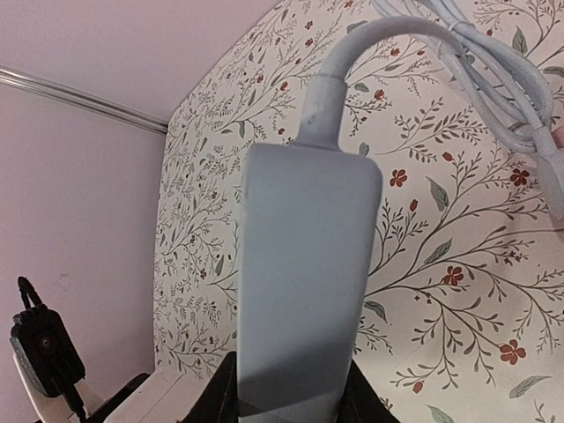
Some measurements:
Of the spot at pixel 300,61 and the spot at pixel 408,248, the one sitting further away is the spot at pixel 300,61.
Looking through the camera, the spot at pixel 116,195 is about 65.4 centimetres away.
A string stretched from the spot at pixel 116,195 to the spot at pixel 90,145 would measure 14.9 centimetres.
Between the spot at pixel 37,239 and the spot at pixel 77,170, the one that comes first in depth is the spot at pixel 37,239.
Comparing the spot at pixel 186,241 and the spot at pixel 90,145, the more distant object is the spot at pixel 90,145.
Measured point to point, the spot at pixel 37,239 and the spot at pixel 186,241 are 34.6 centimetres apart.
